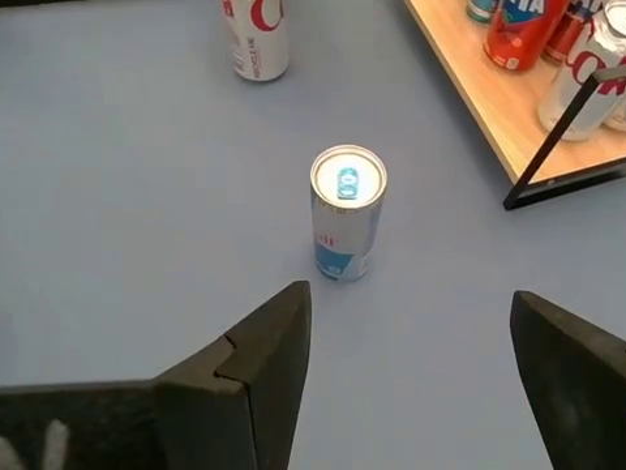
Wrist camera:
[request] After rotating the photo 90 degrees counterclockwise, is the slim white can at x=348, y=175 higher or lower than the red can at x=524, y=20?
[reply] Lower.
[request] Trimming the image from the top edge downward, which of the red can at x=524, y=20 or the slim white can at x=348, y=175 stays visible longer?
[reply] The slim white can.
[request] To keep a napkin apart from the red can at x=524, y=20, which side of the photo, left or right, should it be placed on?
[reply] Left.
[request] Suppose we store range-from-camera for the slim white can at x=348, y=175 and the red can at x=524, y=20. Which gets the maximum of the two ranges, the red can at x=524, y=20 or the slim white can at x=348, y=175?
[reply] The red can.
